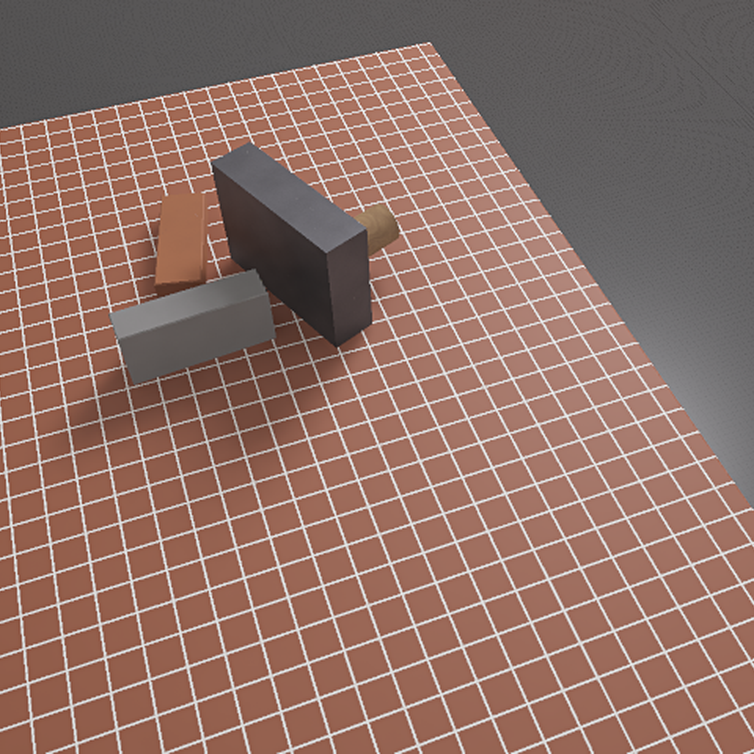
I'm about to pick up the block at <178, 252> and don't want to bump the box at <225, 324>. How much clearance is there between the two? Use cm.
Roughly 2.9 centimeters.
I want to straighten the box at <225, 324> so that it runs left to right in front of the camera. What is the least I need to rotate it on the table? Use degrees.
Roughly 23 degrees.
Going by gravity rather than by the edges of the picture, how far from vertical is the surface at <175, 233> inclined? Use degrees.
Roughly 90 degrees.
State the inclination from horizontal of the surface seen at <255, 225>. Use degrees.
Roughly 90 degrees.
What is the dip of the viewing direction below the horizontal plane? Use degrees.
Roughly 51 degrees.
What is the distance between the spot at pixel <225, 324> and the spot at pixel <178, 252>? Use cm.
Roughly 8.5 centimeters.
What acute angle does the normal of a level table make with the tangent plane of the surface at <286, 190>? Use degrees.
Roughly 90 degrees.
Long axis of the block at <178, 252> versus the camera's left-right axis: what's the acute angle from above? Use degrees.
Roughly 84 degrees.
